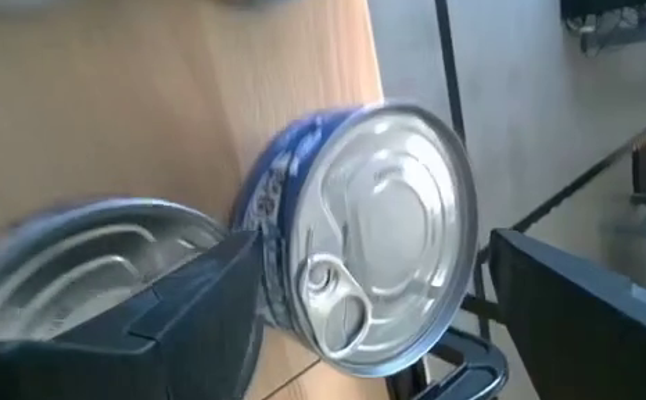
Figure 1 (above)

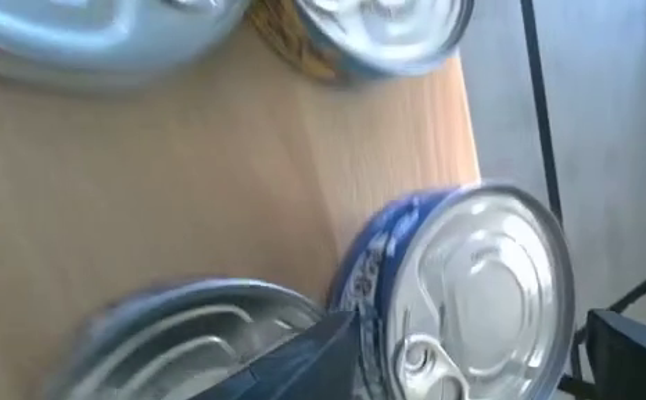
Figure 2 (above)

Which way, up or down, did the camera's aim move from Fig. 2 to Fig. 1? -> Down
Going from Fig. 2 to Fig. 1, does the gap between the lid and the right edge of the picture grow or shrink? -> Grow
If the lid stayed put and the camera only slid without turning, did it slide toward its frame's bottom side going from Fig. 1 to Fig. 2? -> No
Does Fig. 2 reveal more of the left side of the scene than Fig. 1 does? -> Yes
